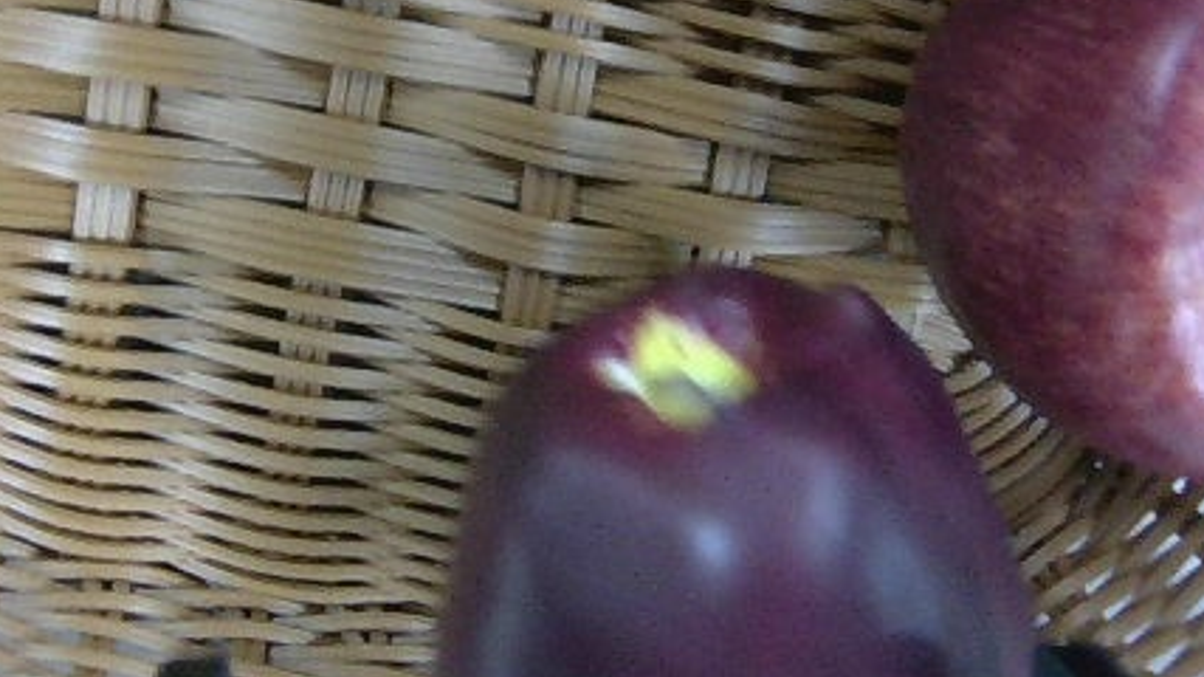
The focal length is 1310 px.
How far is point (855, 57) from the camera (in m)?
0.199
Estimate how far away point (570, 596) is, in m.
0.160
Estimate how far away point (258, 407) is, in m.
0.212
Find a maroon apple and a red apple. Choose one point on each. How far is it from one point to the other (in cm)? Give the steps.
Maroon apple: at (737, 621), depth ≈ 15.2 cm
Red apple: at (1163, 119), depth ≈ 14.7 cm
Gap in the image plane ≈ 7.5 cm
Depth gap = 15.2 - 14.7 = 0.5 cm
Total distance = sqrt(gap in the image plane^2 + depth gap^2) = sqrt(7.5^2 + 0.5^2) = 7.5 cm
